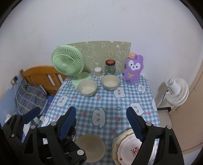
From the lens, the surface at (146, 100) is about 44.8 centimetres away.
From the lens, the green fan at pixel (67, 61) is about 37.4 centimetres away.
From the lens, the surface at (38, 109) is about 13.0 centimetres away.
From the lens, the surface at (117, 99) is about 47.3 centimetres away.
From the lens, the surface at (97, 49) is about 53.5 centimetres away.
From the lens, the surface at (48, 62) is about 63.6 centimetres away.
